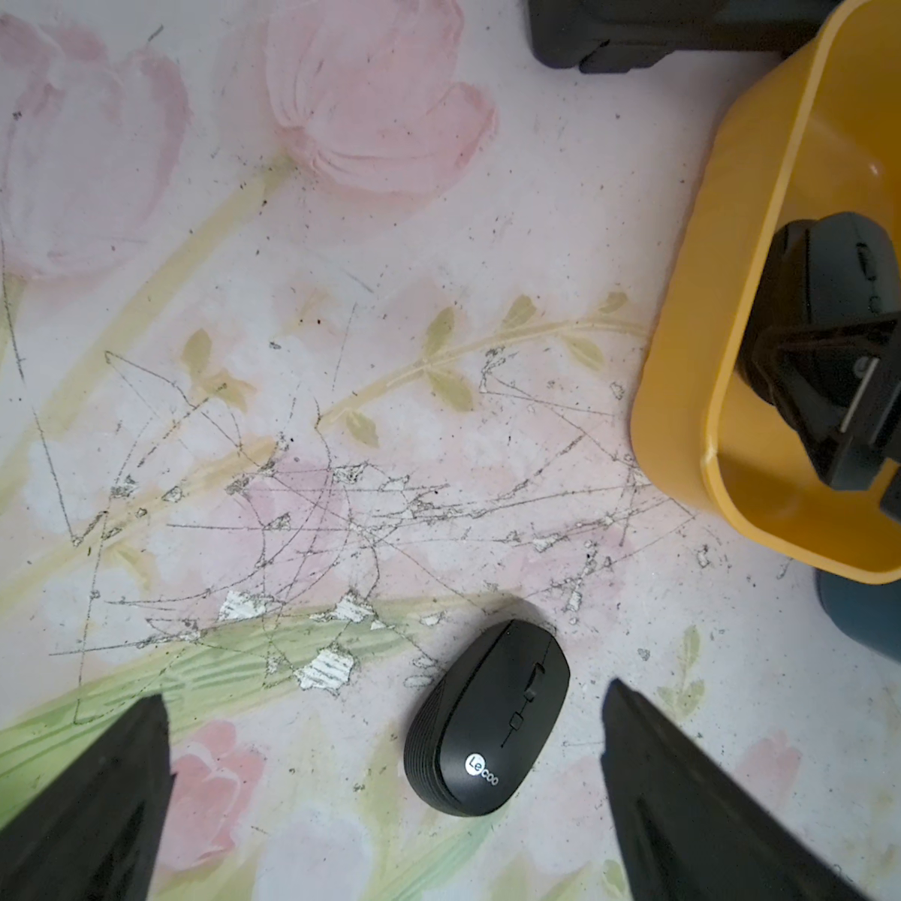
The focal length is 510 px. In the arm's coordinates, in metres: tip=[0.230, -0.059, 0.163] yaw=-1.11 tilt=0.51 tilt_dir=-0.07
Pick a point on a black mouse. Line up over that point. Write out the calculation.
Black mouse: at (486, 715)
Where the gripper would land: (305, 542)
Gap right in the picture ≈ 0.082 m
Gap up in the picture ≈ -0.076 m
Picture right, in the arm's axes = (cos(yaw), sin(yaw)) = (cos(-1.11), sin(-1.11)) = (0.445, -0.896)
Picture up, in the arm's axes = (-sin(yaw), cos(yaw)) = (0.896, 0.445)
Move = gap right × picture right + gap up × picture up = 0.082 × (0.445, -0.896) + (-0.076) × (0.896, 0.445) = (-0.032, -0.107) m
New position = tip + move = (0.230, -0.059) + (-0.032, -0.107) = (0.198, -0.166) m
Length of the move = √((-0.032)² + (-0.107)²) = 0.112 m
Already lined up (within 0.02 m)? 0.112 ≥ 0.02, so no
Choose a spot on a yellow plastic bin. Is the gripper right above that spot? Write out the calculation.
Yellow plastic bin: at (887, 126)
Where the gripper would land: (305, 542)
Gap right in the picture ≈ 0.323 m
Gap up in the picture ≈ 0.208 m
Picture right, in the arm's axes = (cos(yaw), sin(yaw)) = (cos(-1.11), sin(-1.11)) = (0.445, -0.896)
Picture up, in the arm's axes = (-sin(yaw), cos(yaw)) = (0.896, 0.445)
Move = gap right × picture right + gap up × picture up = 0.323 × (0.445, -0.896) + 0.208 × (0.896, 0.445) = (0.330, -0.197) m
New position = tip + move = (0.230, -0.059) + (0.330, -0.197) = (0.560, -0.256) m
Length of the move = √(0.330² + (-0.197)²) = 0.384 m
Lined up (within 0.02 m)? 0.384 ≥ 0.02, so no
